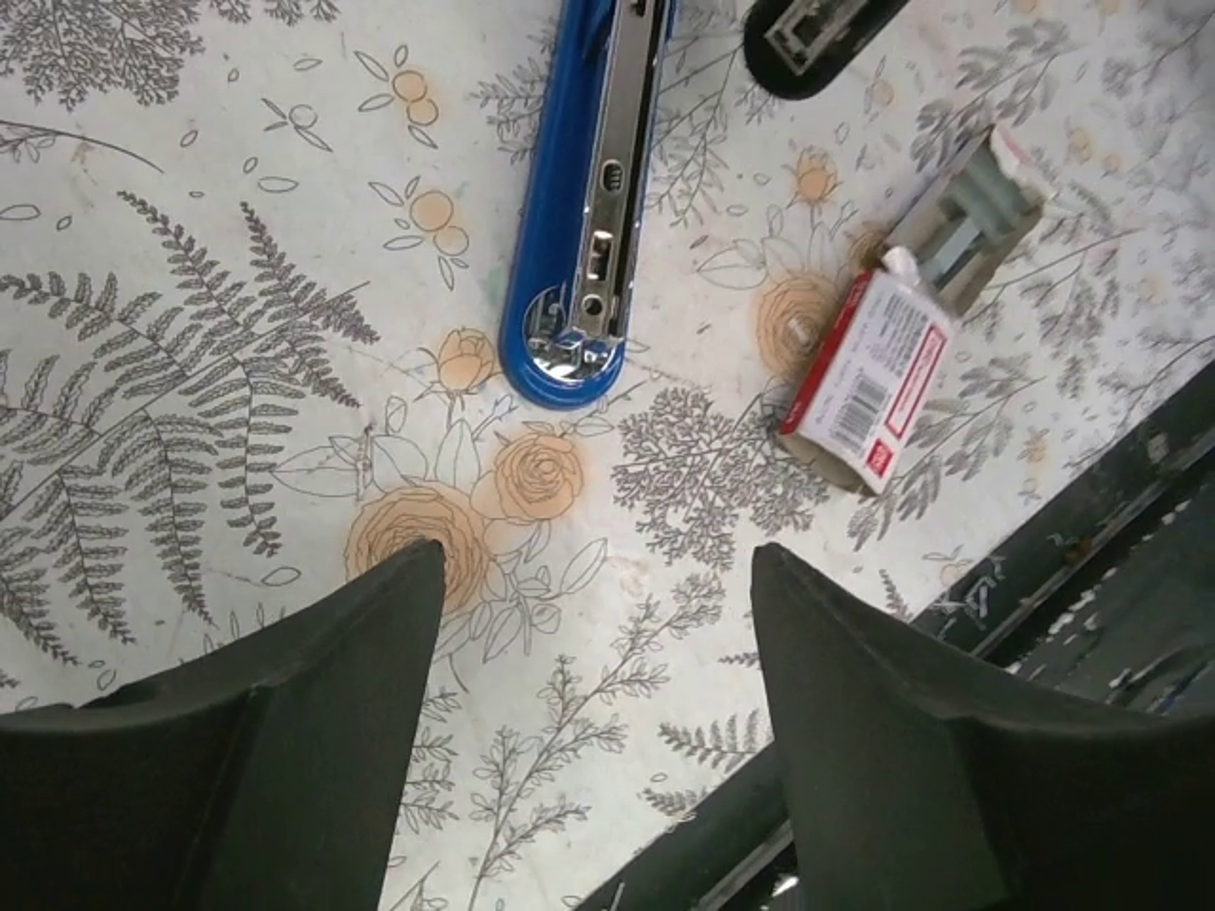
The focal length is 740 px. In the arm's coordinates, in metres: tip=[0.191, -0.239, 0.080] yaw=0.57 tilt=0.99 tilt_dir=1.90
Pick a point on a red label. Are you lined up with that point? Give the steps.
Red label: at (879, 460)
Where the gripper would land if it went straight down: (514, 546)
Gap right in the picture: about 0.114 m
Gap up in the picture: about 0.026 m
Picture right, in the arm's axes = (cos(yaw), sin(yaw)) = (cos(0.57), sin(0.57)) = (0.842, 0.540)
Picture up, in the arm's axes = (-sin(yaw), cos(yaw)) = (-0.540, 0.842)
Move = gap right * picture right + gap up * picture up = 0.114 * (0.842, 0.540) + 0.026 * (-0.540, 0.842) = (0.082, 0.083) m
Target = tip + move = (0.191, -0.239) + (0.082, 0.083) = (0.273, -0.156) m
Distance to move = sqrt(0.082^2 + 0.083^2) = 0.117 m
Lined up (within 0.02 m)? 0.117 >= 0.02, so no
